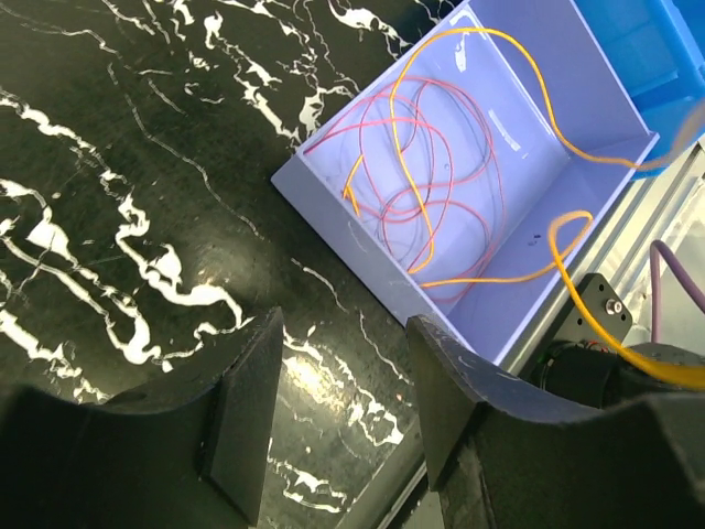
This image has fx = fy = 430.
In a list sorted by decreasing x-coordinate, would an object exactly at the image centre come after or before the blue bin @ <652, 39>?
after
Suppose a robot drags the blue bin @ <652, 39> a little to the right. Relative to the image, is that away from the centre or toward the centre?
away from the centre
